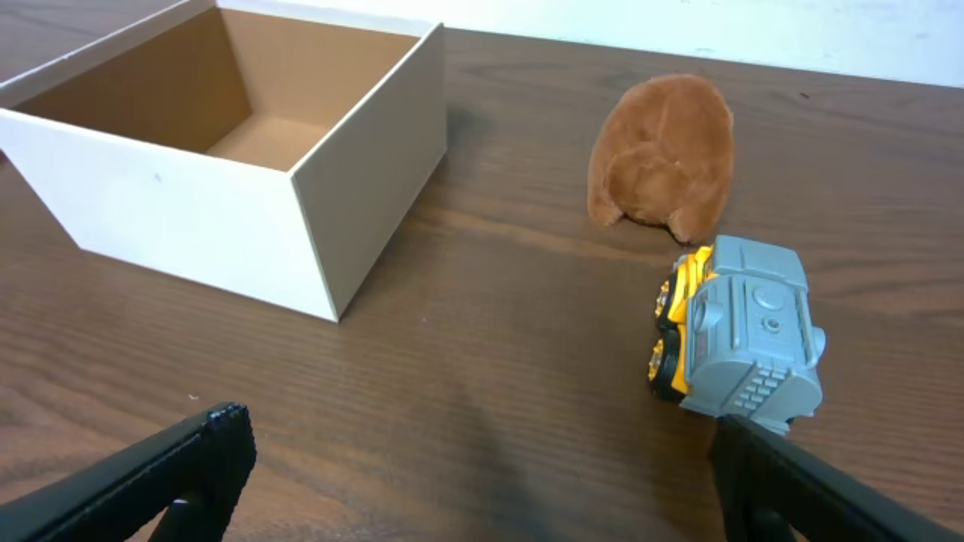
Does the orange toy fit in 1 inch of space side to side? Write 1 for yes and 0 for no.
0
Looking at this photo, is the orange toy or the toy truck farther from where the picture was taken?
the orange toy
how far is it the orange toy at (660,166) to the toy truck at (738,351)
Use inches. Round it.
roughly 6 inches
